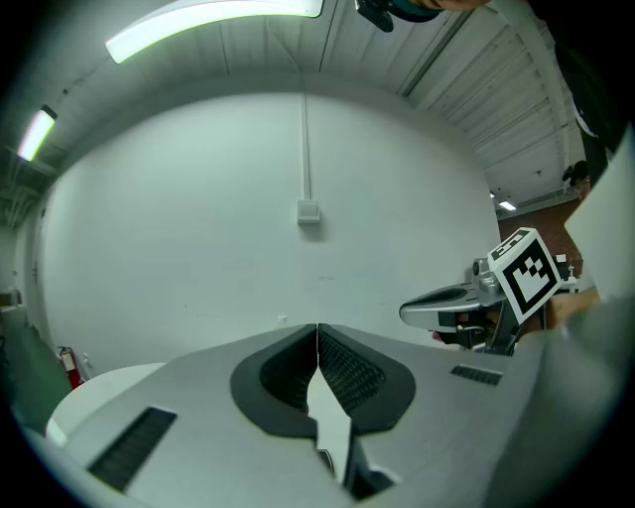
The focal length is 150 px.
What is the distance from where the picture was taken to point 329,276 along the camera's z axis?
61.5 cm

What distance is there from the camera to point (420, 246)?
71.9 centimetres

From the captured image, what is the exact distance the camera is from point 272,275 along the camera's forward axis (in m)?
0.574

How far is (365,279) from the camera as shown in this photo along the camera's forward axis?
642 millimetres

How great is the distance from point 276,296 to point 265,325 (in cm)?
13.1

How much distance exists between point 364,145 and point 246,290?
95.1 cm

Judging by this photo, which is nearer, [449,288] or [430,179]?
[449,288]

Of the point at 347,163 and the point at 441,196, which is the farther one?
the point at 441,196

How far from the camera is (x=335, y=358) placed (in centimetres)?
8.0

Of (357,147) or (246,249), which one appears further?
(357,147)

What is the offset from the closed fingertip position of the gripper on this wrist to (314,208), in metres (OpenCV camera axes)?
(-0.024, -0.224, 0.477)

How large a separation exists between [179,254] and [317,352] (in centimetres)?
72.5

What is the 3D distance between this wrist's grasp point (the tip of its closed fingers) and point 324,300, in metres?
0.512

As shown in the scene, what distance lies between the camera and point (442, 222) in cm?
77.6

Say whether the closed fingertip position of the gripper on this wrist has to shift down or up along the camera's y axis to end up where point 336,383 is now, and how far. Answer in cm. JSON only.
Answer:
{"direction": "down", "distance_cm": 2.9}

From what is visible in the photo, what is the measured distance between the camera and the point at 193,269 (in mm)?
517

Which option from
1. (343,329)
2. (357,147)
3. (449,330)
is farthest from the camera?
(357,147)

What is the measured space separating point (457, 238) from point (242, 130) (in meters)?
1.461

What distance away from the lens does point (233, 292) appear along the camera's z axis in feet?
1.770

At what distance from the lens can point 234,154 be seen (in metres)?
0.594

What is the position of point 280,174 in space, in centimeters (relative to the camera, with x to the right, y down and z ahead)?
(-17.1, -34.9, 62.3)

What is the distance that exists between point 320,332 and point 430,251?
89.1cm

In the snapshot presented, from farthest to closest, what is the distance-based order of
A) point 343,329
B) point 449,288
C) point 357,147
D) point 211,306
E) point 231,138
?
point 357,147 > point 231,138 > point 211,306 > point 449,288 > point 343,329

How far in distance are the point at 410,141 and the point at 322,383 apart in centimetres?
142.0

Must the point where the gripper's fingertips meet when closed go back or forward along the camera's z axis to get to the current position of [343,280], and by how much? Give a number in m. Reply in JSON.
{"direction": "forward", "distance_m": 0.513}

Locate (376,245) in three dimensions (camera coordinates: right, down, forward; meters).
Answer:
(0.271, -0.027, 0.669)

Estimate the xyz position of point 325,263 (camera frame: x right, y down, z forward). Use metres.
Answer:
(0.032, 0.050, 0.618)
